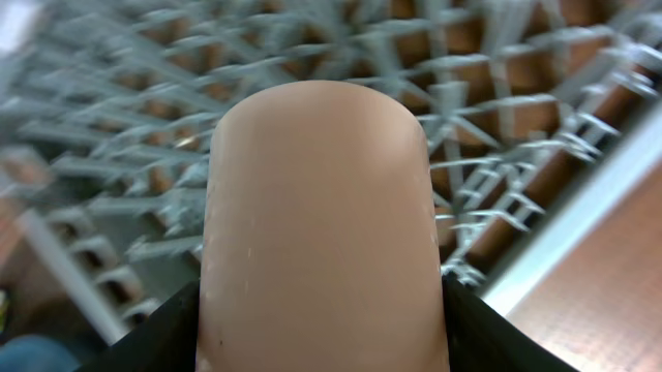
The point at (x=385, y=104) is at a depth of 3 inches.
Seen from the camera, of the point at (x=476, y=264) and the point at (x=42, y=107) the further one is the point at (x=42, y=107).
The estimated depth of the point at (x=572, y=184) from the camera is 9 inches.
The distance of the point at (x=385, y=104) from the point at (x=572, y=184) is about 8 inches.
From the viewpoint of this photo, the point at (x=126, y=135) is 14 inches away.
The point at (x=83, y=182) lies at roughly 13 inches from the camera.
